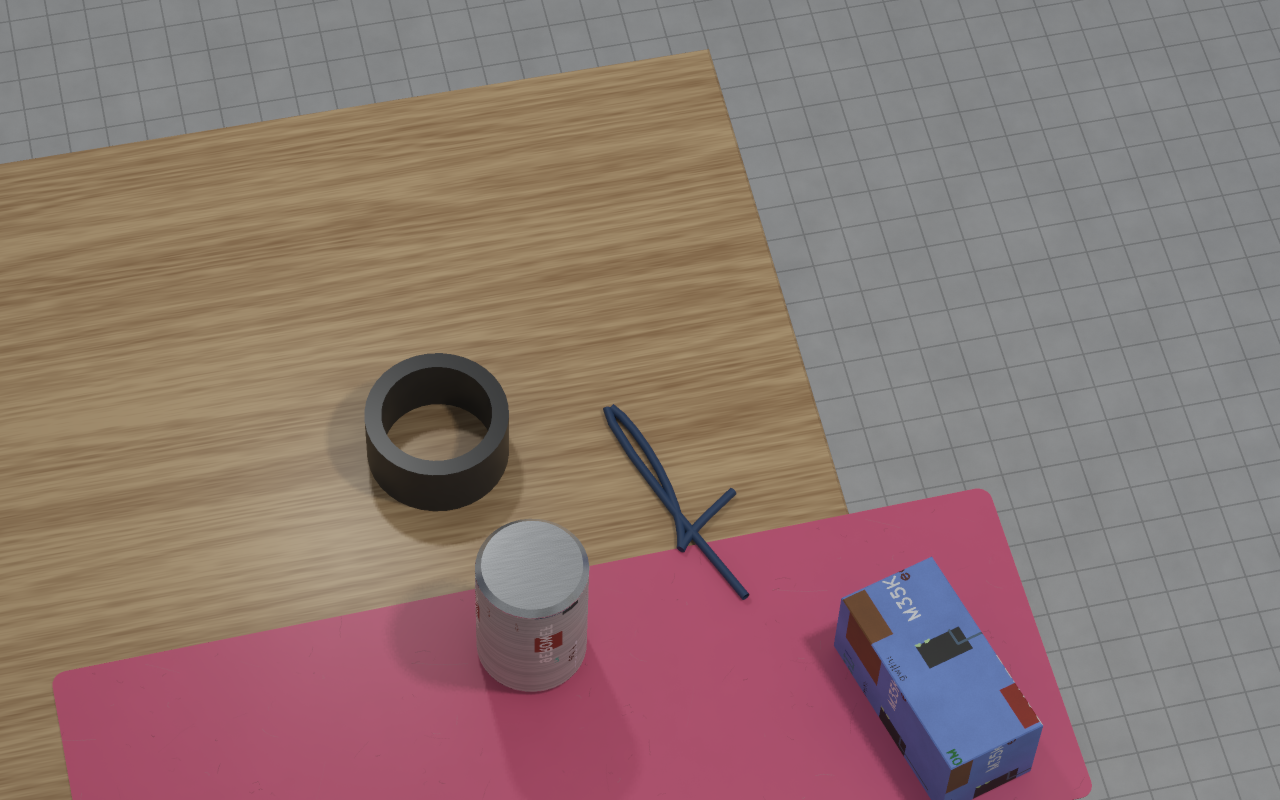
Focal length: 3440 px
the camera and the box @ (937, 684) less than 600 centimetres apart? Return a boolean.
True
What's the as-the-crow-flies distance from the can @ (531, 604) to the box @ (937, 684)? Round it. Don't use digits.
Twenty-seven centimetres
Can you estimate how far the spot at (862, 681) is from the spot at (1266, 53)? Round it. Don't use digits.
One hundred forty-four centimetres
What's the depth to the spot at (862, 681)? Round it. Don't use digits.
Two hundred twenty-nine centimetres
